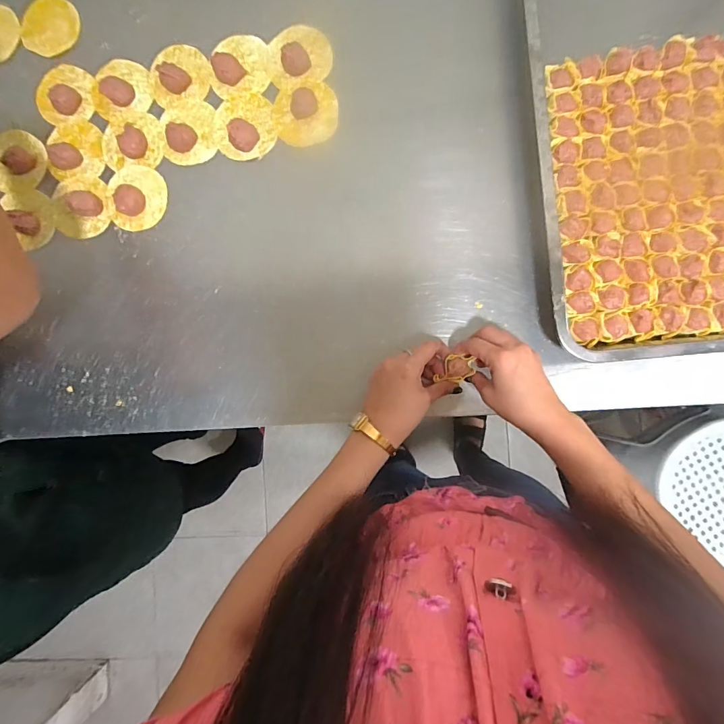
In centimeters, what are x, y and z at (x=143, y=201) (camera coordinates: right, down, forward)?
(-27.8, -20.5, 50.4)

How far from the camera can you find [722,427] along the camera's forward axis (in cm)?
72.5

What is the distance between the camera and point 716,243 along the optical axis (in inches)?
16.60

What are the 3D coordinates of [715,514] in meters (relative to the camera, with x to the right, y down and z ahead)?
(0.656, 0.283, 0.732)

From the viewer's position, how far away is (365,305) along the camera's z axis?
0.49 meters

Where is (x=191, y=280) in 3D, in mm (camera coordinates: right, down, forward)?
(-220, -105, 510)

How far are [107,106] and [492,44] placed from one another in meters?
0.51

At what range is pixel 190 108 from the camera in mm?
501

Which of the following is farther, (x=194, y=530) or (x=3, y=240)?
(x=194, y=530)

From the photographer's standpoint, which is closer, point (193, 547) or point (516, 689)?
point (516, 689)

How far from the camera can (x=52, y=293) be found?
51.4 cm

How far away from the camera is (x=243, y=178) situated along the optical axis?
1.645 feet

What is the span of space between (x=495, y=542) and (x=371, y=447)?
0.464ft

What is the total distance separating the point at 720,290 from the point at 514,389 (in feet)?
0.88

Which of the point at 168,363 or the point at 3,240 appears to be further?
the point at 168,363

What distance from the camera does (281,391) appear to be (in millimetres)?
496

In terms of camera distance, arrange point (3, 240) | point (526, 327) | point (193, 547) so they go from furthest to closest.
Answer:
point (193, 547) → point (526, 327) → point (3, 240)

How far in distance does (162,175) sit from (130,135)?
6.1cm

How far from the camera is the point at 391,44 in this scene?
1.798 ft

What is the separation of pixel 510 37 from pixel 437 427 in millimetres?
985

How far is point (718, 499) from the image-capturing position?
2.404 feet

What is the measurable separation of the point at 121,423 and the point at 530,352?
19.44 inches

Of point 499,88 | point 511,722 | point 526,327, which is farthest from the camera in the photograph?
point 499,88
